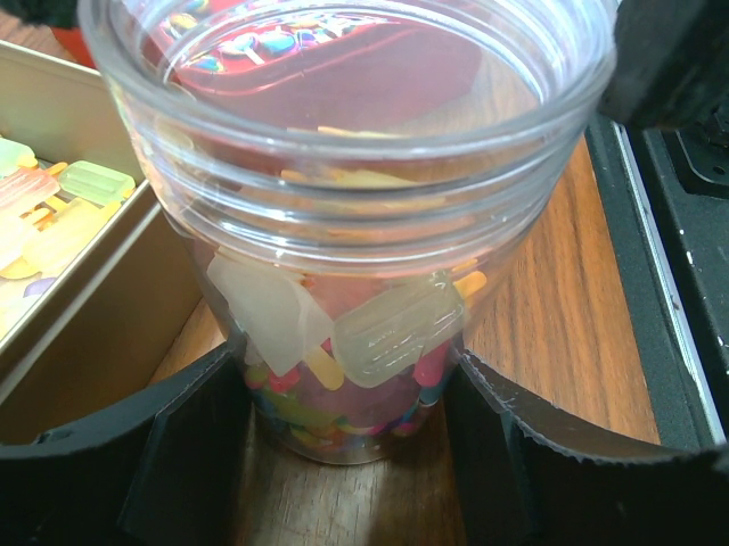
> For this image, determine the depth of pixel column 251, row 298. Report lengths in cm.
The camera is 7.1 centimetres from pixel column 251, row 298.
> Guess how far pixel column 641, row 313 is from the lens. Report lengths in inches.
Around 8.2 inches.
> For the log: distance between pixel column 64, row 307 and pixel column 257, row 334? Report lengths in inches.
2.1 inches or so.
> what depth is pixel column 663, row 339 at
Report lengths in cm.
20.1 centimetres from the camera.
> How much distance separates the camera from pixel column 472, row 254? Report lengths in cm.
6.4 centimetres, roughly.
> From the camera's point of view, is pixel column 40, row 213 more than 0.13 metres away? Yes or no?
yes
